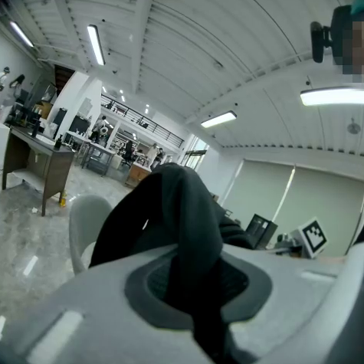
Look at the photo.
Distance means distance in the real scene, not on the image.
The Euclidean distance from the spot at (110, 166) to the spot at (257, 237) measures 4.21 m.
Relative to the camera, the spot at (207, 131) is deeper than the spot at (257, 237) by 2.32 m.
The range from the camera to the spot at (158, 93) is 2.88 m.
